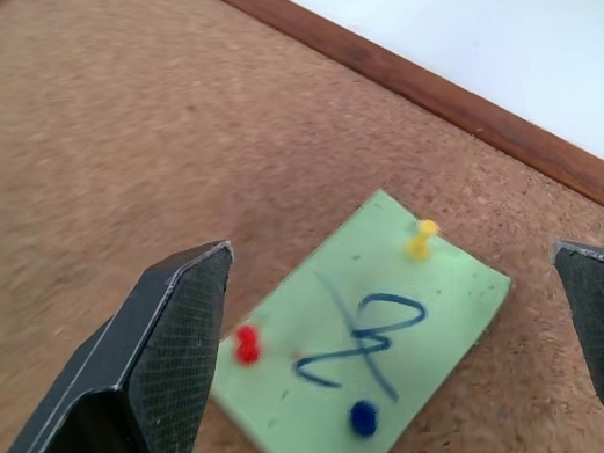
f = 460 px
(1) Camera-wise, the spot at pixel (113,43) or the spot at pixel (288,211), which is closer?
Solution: The spot at pixel (288,211)
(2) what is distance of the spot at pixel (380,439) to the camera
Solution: Roughly 11.5 cm
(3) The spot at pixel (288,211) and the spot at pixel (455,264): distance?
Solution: Roughly 5.6 cm
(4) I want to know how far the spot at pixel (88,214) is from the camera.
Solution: Roughly 14.7 cm
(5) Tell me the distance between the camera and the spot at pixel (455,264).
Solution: Roughly 14.1 cm
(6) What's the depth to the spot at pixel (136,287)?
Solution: Roughly 7.5 cm
